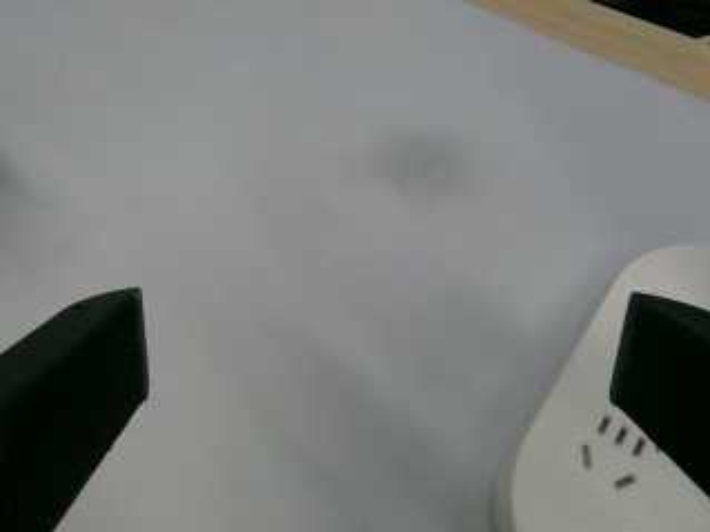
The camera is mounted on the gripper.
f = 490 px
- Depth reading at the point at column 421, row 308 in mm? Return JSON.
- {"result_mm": 241}
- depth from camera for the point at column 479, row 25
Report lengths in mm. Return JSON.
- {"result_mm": 361}
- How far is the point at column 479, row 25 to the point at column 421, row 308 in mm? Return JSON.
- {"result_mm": 240}
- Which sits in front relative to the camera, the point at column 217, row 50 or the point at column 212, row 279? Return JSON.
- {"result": "point at column 212, row 279"}
